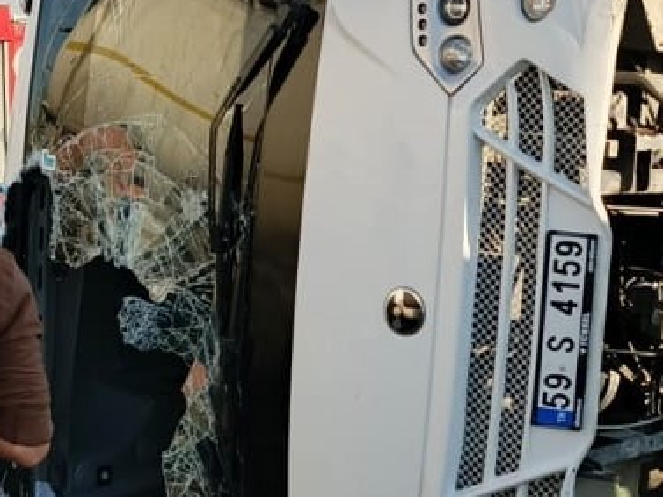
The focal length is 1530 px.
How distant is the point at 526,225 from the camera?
428 cm

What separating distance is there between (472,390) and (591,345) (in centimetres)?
36

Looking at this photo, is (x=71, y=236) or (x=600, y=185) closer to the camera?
(x=600, y=185)

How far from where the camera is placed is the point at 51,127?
5185 millimetres

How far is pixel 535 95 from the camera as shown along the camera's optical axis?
4.27 m

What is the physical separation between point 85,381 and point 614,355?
5.85ft

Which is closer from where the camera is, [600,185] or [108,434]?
[600,185]

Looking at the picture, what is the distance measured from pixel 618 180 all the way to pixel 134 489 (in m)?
1.99

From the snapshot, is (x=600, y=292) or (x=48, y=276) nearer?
(x=600, y=292)

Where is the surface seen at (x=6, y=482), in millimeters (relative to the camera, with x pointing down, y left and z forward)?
(832, 1156, 5487)

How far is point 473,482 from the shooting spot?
4335 mm

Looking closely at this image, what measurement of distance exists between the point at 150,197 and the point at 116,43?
539mm

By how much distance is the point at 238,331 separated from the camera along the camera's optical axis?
15.0ft

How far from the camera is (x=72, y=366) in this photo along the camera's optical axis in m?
5.21

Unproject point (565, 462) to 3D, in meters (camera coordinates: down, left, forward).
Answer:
(0.61, -0.66, 4.31)

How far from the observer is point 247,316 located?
4.55 m

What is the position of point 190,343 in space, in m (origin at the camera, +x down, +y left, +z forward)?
(0.30, 0.44, 4.78)

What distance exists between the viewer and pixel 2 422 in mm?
3044

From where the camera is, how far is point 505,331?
169 inches

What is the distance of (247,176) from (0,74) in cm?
1208

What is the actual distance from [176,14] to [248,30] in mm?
323
